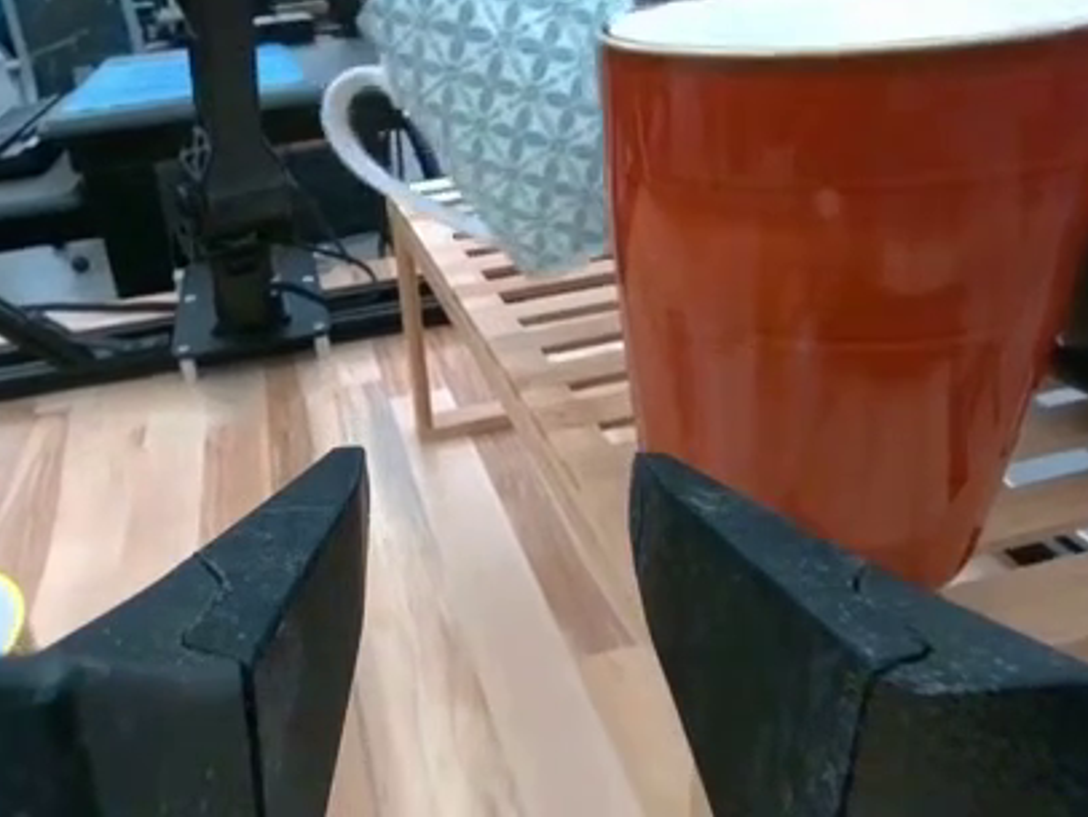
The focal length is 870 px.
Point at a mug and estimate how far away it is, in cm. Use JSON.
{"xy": [866, 124], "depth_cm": 14.2}
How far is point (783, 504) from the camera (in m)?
0.185
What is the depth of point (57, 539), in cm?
54.9
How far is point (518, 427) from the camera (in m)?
0.296
